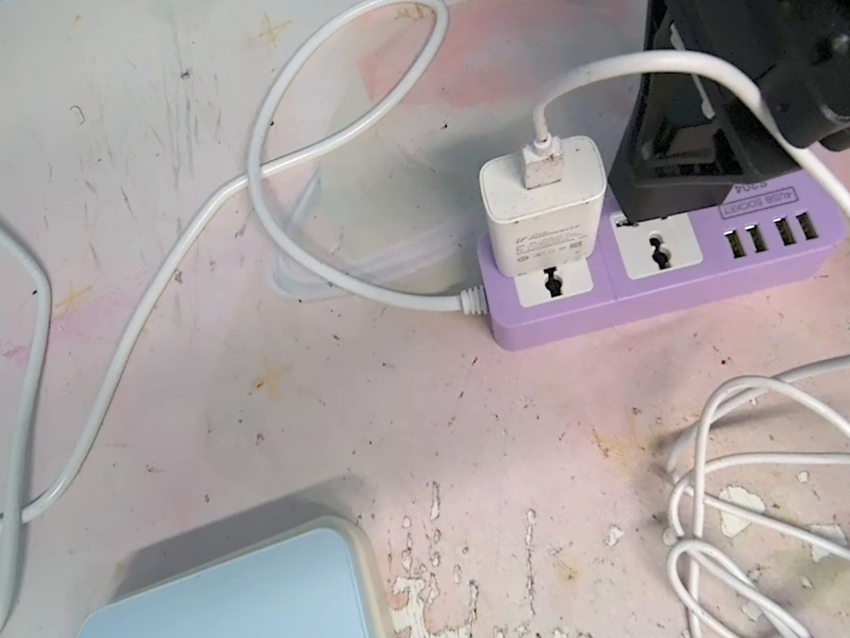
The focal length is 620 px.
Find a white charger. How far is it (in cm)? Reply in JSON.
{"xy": [537, 228], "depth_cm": 23.3}
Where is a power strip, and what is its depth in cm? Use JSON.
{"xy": [661, 296], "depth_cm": 27.5}
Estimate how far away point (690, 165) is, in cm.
21.3
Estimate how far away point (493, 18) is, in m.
0.375
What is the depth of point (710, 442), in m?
0.281
